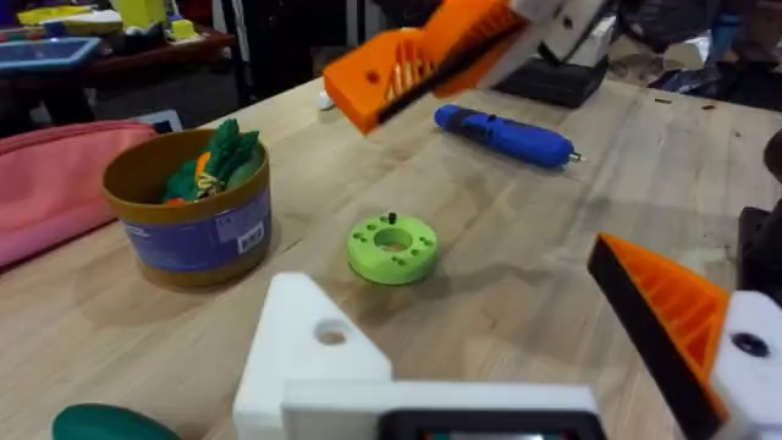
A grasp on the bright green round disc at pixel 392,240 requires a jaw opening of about 8.4 cm.
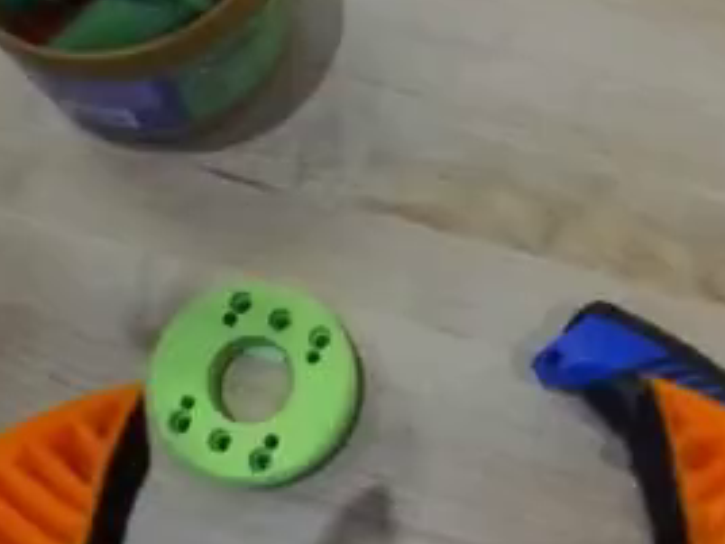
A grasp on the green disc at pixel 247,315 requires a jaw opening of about 9.0 cm.
